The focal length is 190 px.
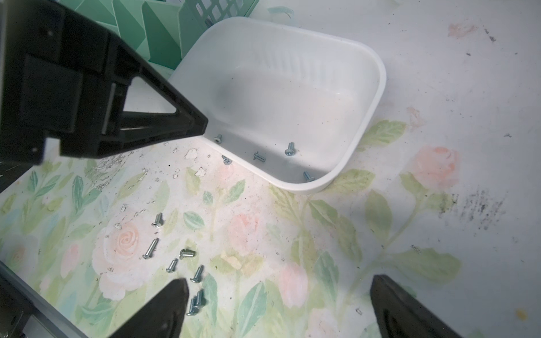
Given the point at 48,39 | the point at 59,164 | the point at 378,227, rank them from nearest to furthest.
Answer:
the point at 48,39, the point at 378,227, the point at 59,164

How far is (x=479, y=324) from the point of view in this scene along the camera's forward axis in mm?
159

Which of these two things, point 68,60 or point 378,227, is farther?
point 378,227

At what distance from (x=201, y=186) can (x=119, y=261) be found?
0.482ft

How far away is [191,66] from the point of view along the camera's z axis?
273mm

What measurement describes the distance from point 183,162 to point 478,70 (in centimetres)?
39.6

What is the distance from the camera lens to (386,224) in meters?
0.201

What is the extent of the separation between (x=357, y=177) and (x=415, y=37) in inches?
8.12

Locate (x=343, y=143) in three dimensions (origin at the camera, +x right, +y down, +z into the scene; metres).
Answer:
(0.091, -0.029, 0.239)

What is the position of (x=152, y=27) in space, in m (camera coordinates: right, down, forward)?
(-0.185, -0.205, 0.308)

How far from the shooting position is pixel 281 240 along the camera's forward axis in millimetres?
222

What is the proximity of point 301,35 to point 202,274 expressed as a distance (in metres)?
0.292

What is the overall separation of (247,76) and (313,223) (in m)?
0.236

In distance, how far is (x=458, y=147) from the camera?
0.207 metres

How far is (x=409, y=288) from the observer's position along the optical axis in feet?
0.586

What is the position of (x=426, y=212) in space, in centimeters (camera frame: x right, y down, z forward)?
(15.9, 4.1, 19.5)

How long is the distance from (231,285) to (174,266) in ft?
0.264

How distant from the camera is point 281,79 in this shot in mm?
297

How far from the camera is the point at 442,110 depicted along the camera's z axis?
0.224 m

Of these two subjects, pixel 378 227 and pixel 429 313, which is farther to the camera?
pixel 378 227

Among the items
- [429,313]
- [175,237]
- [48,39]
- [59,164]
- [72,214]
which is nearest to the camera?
[429,313]

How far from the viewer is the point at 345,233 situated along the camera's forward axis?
20.8 cm

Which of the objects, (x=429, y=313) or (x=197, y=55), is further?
(x=197, y=55)
